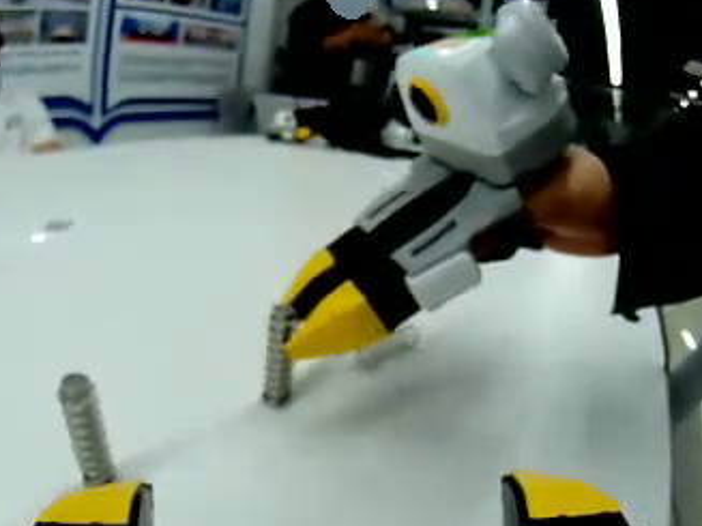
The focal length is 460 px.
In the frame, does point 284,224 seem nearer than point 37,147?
Yes

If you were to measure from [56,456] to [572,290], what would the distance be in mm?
499

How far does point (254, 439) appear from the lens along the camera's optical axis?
0.211 metres

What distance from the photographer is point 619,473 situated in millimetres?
207

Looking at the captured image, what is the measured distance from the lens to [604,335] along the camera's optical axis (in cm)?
37.4

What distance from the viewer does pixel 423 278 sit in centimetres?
19.8

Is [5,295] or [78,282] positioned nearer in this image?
[5,295]

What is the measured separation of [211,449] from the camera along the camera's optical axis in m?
0.198

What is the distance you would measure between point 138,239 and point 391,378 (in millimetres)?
311

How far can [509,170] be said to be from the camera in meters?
0.193

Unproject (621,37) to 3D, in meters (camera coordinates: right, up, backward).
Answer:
(3.053, 2.495, -3.967)

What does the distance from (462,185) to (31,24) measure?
2197 millimetres

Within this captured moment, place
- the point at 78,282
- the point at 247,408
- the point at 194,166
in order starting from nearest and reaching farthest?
the point at 247,408
the point at 78,282
the point at 194,166

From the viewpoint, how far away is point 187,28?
219.7cm

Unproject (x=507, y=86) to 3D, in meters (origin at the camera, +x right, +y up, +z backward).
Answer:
(0.070, 0.077, -0.182)

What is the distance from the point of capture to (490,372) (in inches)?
11.74

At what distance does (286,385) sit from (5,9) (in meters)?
2.174

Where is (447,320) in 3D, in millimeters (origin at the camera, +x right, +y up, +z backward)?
(79, -47, -366)

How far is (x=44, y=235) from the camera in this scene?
41.1 centimetres

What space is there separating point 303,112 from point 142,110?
4.155ft

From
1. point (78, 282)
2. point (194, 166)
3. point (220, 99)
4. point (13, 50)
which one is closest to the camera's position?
point (78, 282)

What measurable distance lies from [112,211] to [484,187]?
0.475 metres

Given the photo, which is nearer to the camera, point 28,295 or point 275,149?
point 28,295
